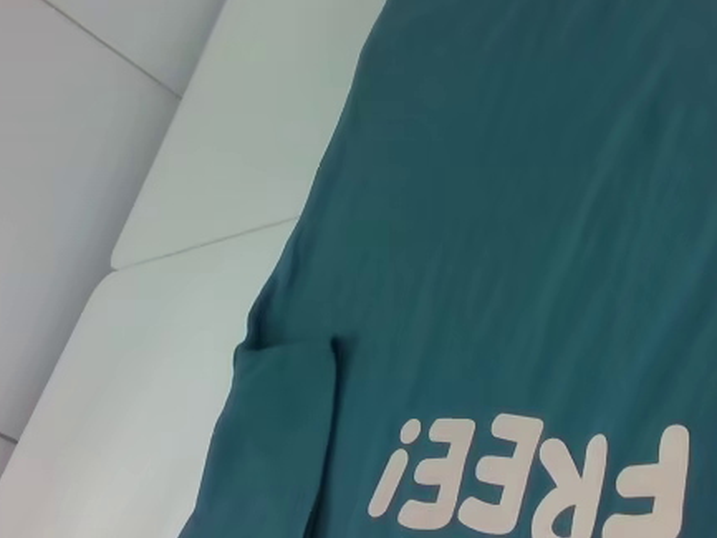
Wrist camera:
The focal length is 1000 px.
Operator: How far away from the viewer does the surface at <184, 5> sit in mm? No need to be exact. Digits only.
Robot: 1094
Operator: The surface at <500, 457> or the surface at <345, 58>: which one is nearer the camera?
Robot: surface at <500, 457>
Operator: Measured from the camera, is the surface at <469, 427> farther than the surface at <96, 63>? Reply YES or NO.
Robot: NO
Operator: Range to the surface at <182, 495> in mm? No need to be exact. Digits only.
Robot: 638
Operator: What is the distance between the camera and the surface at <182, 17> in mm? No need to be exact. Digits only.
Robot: 1091
